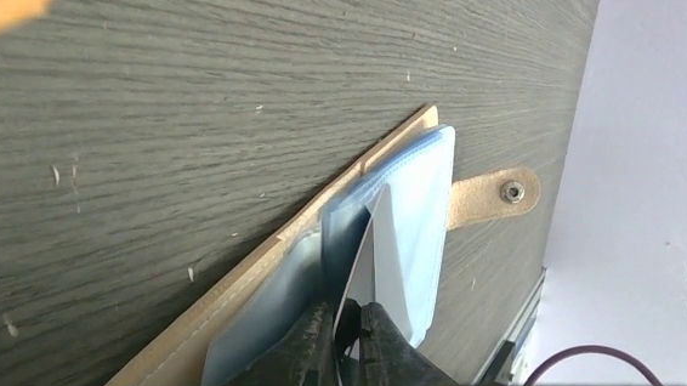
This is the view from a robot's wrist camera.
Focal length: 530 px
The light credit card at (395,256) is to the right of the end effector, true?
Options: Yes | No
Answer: Yes
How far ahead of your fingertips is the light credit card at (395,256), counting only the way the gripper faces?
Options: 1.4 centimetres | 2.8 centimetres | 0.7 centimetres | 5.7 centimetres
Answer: 2.8 centimetres
